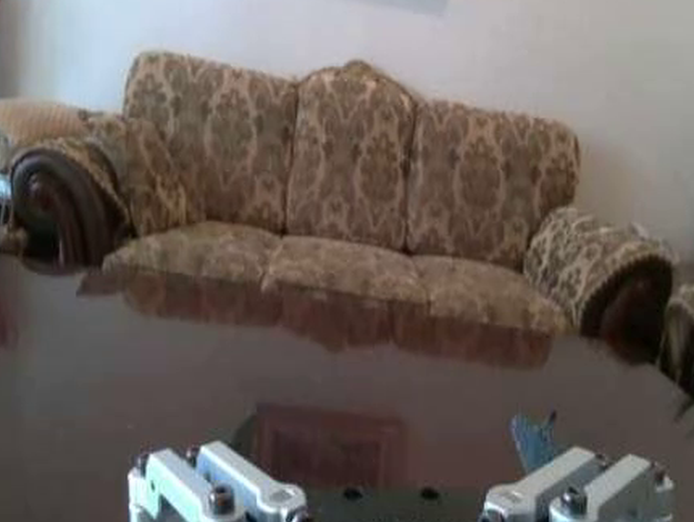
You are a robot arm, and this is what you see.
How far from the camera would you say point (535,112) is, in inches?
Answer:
103.9 inches.
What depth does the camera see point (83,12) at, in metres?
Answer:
2.561 metres.
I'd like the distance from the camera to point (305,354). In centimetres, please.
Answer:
112.4 centimetres.
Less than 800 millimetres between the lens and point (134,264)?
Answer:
No.
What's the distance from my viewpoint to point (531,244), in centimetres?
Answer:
234.0 centimetres.
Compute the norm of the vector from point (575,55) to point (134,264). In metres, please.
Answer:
2.174 metres.
